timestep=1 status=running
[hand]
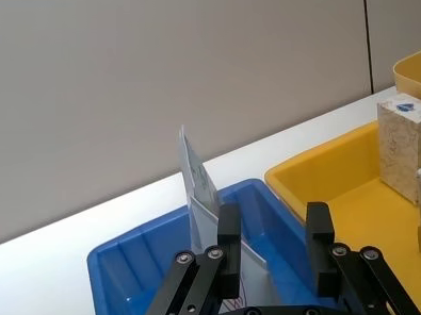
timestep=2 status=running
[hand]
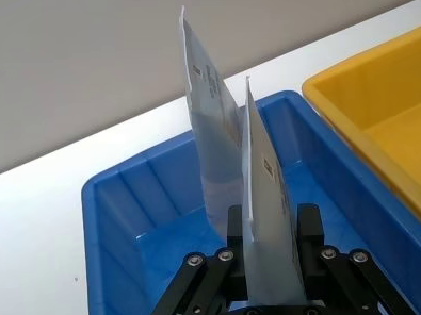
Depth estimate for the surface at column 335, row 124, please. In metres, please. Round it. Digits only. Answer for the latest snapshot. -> 0.28
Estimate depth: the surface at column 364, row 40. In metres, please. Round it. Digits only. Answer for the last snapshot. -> 0.49
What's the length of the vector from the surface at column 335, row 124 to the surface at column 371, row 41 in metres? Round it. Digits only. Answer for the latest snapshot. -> 0.26
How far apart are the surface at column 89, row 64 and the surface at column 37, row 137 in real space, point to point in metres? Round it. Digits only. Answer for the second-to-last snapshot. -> 0.11
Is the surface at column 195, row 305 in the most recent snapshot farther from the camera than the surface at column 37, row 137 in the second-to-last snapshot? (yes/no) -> no
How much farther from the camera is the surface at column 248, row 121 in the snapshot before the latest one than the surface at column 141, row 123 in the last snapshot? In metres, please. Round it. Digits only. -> 0.13
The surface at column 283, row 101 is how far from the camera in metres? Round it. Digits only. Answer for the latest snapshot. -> 0.32
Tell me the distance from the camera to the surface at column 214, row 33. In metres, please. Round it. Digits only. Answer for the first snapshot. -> 0.54
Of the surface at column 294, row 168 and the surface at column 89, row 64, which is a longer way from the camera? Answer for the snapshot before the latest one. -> surface at column 89, row 64
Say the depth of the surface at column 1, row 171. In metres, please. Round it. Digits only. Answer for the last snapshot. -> 0.50
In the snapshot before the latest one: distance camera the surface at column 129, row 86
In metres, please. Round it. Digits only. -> 0.53
